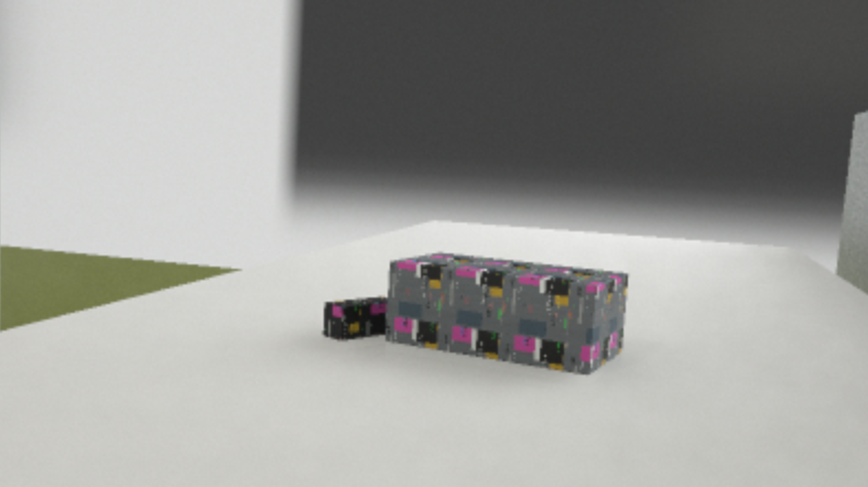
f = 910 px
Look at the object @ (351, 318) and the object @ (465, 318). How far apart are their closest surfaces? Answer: 0.8 cm.
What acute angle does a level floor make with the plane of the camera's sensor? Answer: 84°.
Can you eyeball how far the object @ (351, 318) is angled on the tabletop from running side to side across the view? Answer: 47°.
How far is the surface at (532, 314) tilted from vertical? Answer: 0°.
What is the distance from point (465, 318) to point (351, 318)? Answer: 10.5 cm.
